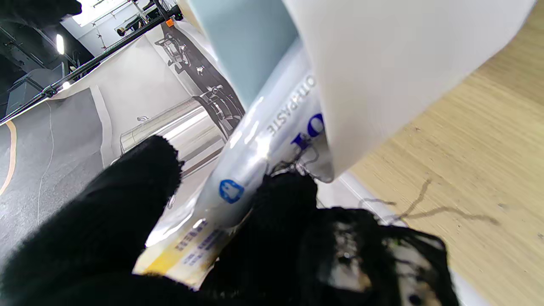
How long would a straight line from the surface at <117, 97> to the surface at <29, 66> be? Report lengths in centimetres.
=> Looks like 377.3 cm.
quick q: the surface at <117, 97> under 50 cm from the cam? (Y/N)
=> N.
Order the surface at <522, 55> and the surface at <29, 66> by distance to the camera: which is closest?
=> It looks like the surface at <522, 55> is nearer.
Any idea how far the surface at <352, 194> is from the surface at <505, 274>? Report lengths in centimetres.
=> Straight line: 20.4 cm.
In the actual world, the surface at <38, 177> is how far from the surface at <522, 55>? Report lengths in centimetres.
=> Roughly 84.3 cm.
